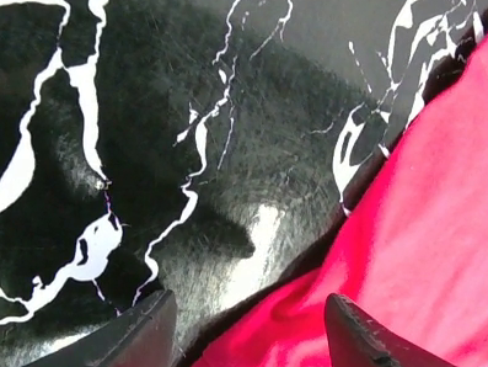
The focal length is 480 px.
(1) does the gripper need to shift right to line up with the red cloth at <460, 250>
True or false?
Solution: True
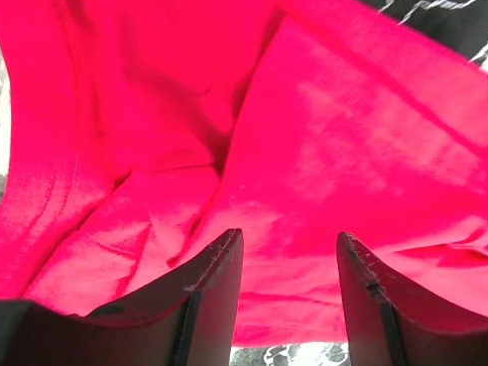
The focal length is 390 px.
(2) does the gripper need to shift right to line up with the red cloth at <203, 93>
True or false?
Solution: False
